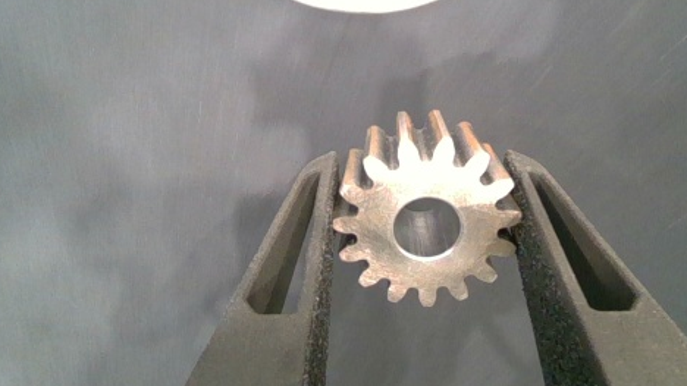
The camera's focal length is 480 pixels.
1. Tell me whether pixel (172, 82) is closer to the camera than pixel (605, 369). (Y/N)
N
2. is pixel (301, 228) closer than 60 mm to the camera
(Y/N)
N
3. What's the camera's distance to pixel (55, 13)? Roughly is fine. Tell me briefly.
About 175 mm from the camera.
